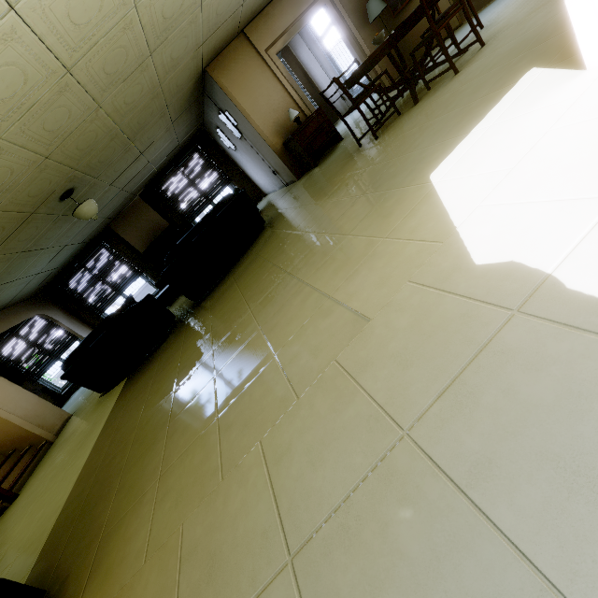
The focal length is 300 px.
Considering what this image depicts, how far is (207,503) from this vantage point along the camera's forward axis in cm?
132

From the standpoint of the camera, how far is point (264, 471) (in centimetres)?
120

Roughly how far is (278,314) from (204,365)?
923 millimetres

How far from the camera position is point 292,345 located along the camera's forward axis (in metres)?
1.75

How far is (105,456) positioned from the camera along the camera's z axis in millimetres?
2852

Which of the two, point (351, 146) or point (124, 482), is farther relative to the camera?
point (351, 146)

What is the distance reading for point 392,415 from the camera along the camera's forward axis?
0.97 metres

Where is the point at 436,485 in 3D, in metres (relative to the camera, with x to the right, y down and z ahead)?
(0.34, 0.46, 0.74)

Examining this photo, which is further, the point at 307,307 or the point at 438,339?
the point at 307,307

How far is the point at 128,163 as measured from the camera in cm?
670

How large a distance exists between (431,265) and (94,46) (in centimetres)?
418

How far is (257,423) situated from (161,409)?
5.21 ft

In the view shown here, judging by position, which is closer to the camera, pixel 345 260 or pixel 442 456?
pixel 442 456

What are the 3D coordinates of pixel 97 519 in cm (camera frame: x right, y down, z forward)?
(-135, 148, 201)

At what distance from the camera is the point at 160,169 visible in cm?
927

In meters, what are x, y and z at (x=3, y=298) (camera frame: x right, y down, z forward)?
(-6.92, -0.01, 7.00)

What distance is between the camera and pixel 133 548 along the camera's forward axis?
1479mm

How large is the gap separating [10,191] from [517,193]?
558cm

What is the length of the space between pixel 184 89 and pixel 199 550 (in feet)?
23.9

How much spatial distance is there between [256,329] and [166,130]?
683cm

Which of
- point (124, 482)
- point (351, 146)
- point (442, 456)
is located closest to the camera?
point (442, 456)

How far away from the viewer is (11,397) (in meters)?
5.91

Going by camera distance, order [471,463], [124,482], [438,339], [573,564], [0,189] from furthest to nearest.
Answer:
[0,189] → [124,482] → [438,339] → [471,463] → [573,564]
